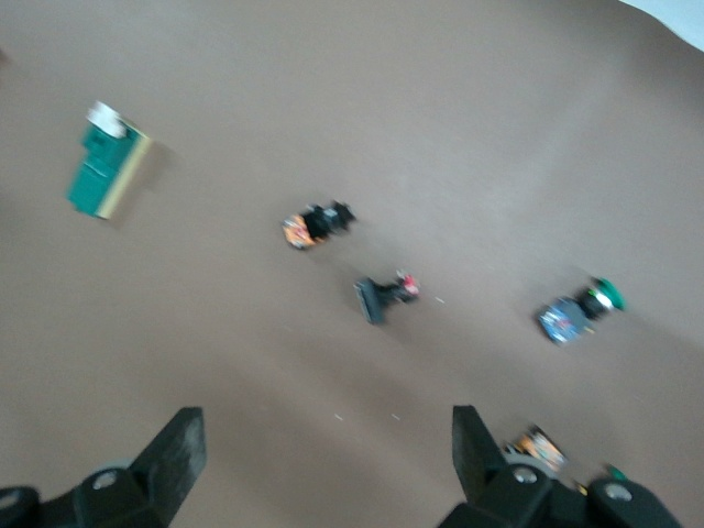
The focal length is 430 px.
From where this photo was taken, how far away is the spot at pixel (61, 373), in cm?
Roughly 57.1 cm.
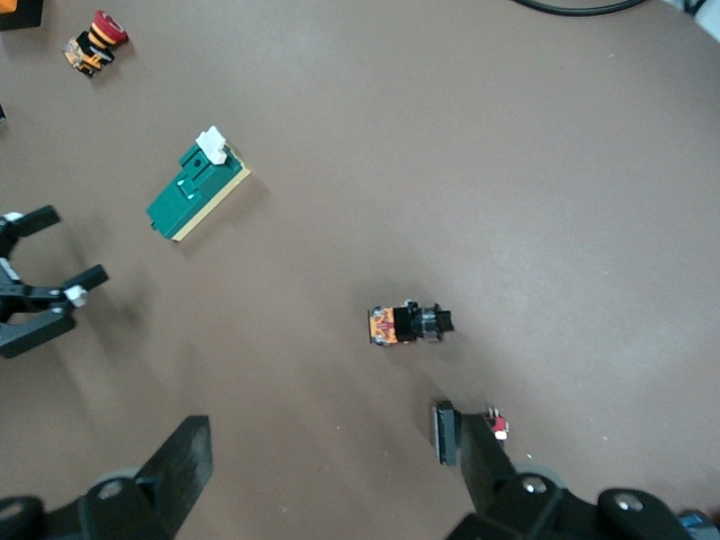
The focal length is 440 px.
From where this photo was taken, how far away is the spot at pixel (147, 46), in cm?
Roughly 54.7 cm.
